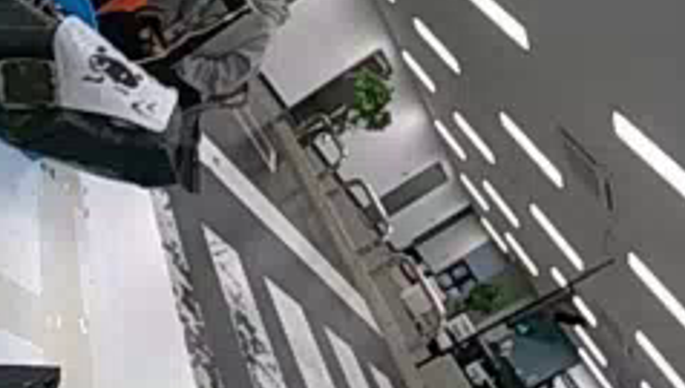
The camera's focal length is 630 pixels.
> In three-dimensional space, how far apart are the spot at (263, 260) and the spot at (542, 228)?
448 cm
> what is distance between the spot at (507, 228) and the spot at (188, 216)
514 cm
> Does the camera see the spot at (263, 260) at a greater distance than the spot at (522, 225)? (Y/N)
N
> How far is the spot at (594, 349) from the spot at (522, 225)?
196 cm
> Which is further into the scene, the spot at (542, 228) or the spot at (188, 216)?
The spot at (542, 228)
